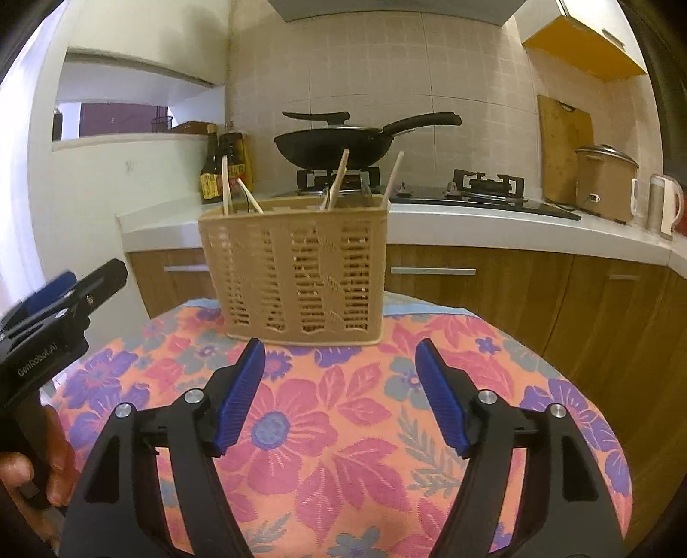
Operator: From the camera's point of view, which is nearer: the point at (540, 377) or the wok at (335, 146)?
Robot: the point at (540, 377)
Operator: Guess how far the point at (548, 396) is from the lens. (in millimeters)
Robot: 174 millimeters
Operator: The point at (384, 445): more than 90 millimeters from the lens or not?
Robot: yes
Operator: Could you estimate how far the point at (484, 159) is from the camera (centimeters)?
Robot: 81.2 centimeters
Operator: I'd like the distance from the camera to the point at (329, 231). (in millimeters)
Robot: 220 millimeters
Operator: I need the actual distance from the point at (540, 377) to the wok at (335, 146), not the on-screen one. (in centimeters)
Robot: 56.6 centimeters
